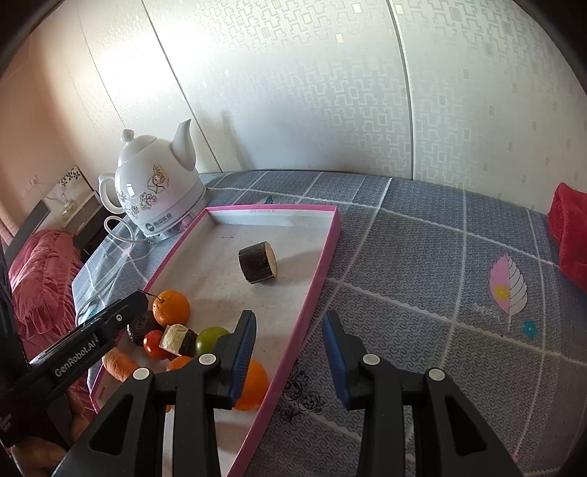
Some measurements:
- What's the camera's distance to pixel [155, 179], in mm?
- ~282 millimetres
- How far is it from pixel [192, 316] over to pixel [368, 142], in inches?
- ~11.8 inches
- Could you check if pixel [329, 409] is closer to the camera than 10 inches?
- yep
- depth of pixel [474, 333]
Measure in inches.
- ~4.8 inches
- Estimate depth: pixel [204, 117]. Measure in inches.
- ~14.1 inches
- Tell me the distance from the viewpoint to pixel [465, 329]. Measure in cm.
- ~12.6 centimetres
